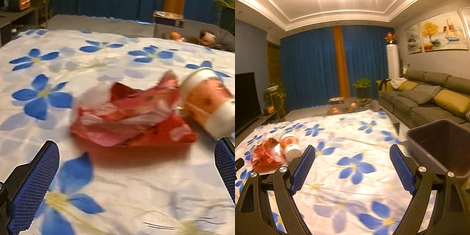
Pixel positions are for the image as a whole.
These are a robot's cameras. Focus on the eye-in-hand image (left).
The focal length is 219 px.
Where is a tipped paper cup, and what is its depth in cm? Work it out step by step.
Location: (212, 104)
Edges: (193, 118), (228, 90)
Span in the image = sqrt((228 - 193)^2 + (118 - 90)^2) = 45 px
Actual span ≈ 5.7 cm
Depth = focal length * actual span / span in the image = 219 * 5.7 / 45 = 27.7 cm
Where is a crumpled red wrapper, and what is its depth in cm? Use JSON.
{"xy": [131, 119], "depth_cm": 22.0}
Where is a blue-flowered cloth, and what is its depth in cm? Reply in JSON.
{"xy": [140, 233], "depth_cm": 15.4}
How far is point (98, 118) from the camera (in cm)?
22.7
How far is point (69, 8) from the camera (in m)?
3.105
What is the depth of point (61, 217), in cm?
15.6
